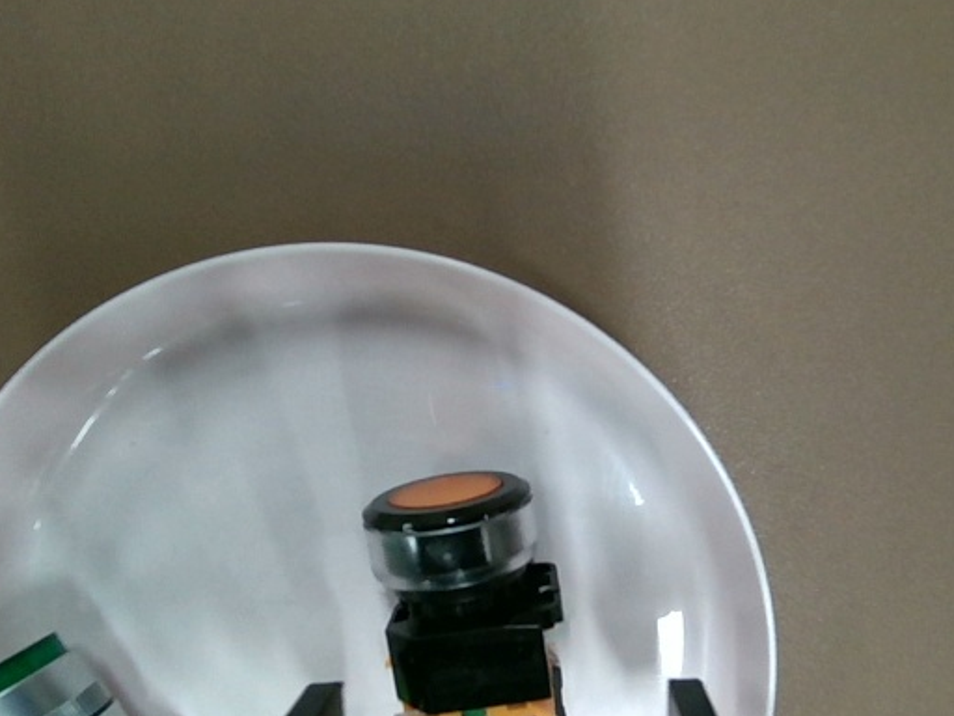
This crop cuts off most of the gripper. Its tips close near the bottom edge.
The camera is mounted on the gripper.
lateral correction for the round white plate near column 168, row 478: left
fingers-to-round white plate vertical offset, tool frame (millimeters; use signs: + is up): +52
TCP advance needed to reach the round white plate (millimeters): 6
